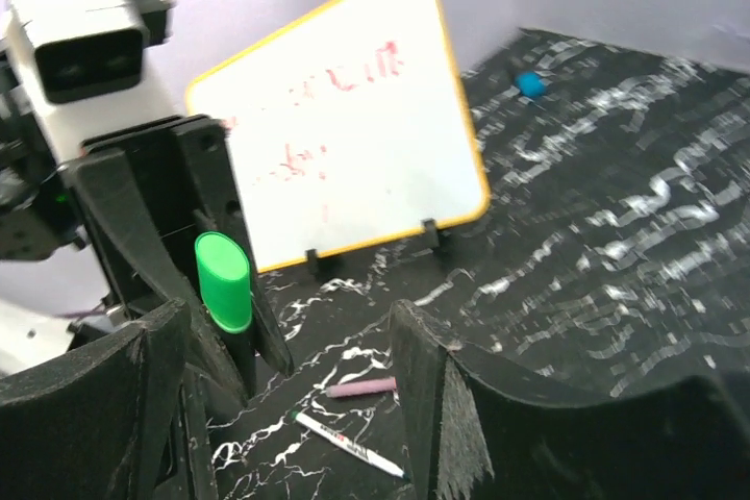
[request] Which way should the green cap near (223, 260) be pushed to move it toward the nearest side edge of the photo, right or left?
[reply] left
[request] To push the green cap near (223, 260) off the farther of the photo's left and right edges, which side of it do I poke, left or right?
[reply] left
